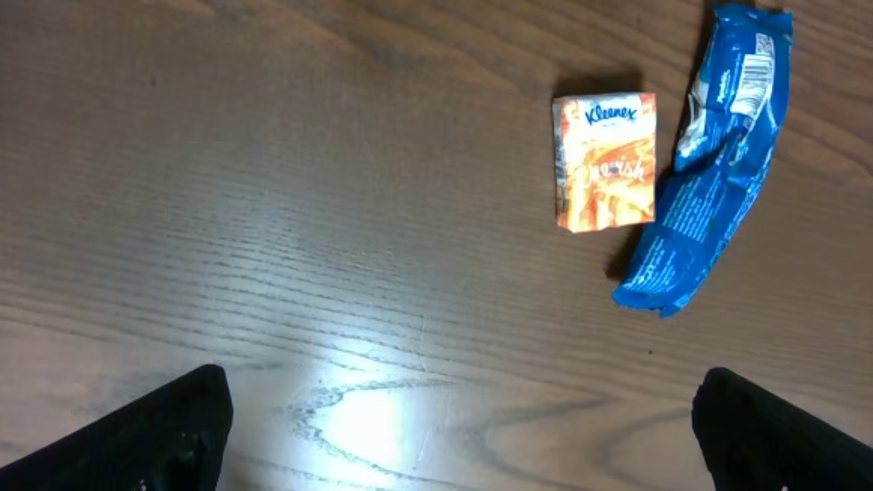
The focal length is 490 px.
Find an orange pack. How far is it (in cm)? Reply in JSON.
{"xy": [604, 124], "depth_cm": 25.9}
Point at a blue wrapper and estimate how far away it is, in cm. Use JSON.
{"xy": [738, 92], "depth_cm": 27.0}
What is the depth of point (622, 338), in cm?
32.8
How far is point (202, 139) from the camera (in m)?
0.253
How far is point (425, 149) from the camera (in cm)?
27.6
